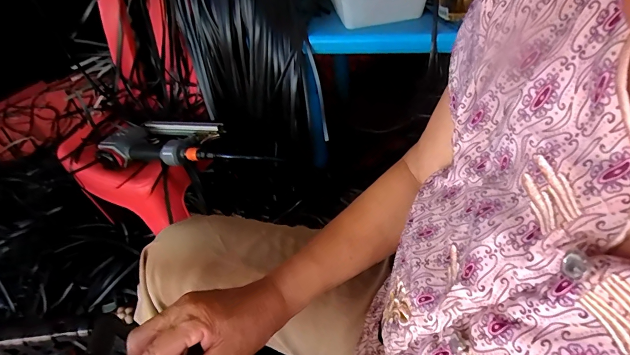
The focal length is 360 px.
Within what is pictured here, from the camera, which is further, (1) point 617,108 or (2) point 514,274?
(2) point 514,274

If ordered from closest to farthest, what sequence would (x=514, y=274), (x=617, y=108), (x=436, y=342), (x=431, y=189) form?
(x=617, y=108) → (x=514, y=274) → (x=436, y=342) → (x=431, y=189)

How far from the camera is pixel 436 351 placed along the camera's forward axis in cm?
20.1

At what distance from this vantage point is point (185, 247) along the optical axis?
42.6 cm

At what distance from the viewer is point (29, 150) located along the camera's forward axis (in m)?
1.485

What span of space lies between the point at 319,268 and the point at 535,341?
218 millimetres

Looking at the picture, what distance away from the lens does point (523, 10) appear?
0.665 ft

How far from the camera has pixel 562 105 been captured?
0.166 metres

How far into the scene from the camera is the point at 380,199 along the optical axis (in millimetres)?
379

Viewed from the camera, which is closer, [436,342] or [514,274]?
[514,274]

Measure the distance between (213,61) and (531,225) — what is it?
75.0 cm

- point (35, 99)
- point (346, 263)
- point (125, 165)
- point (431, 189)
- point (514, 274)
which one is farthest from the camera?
point (35, 99)

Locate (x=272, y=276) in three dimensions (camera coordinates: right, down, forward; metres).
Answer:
(-0.040, 0.093, 0.339)

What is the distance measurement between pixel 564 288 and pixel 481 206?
0.208 ft

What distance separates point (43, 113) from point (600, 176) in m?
2.109

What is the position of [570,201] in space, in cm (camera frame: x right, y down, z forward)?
(11.0, 1.0, 15.4)

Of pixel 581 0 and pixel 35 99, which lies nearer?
pixel 581 0

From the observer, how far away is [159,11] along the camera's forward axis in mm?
796

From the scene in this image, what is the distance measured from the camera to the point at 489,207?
0.643ft

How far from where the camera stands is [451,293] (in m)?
0.199

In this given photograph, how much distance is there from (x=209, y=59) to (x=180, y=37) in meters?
0.100

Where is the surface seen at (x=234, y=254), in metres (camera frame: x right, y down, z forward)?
(-0.095, 0.092, 0.425)

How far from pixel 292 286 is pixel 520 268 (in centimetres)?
21.4
